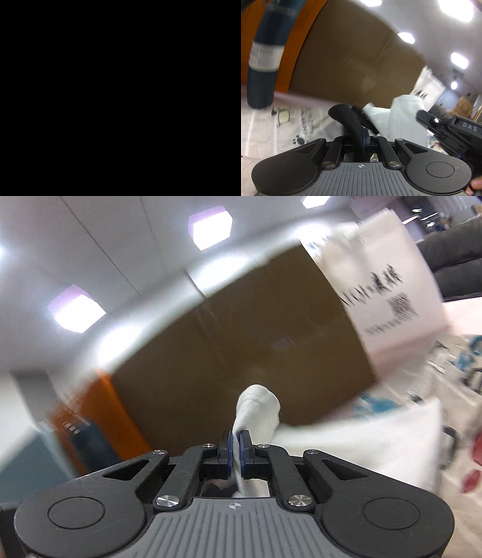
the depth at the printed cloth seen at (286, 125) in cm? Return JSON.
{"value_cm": 15.3}
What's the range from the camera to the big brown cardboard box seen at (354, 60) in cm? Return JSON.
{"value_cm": 27.1}
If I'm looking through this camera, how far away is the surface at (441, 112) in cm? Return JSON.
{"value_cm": 126.2}
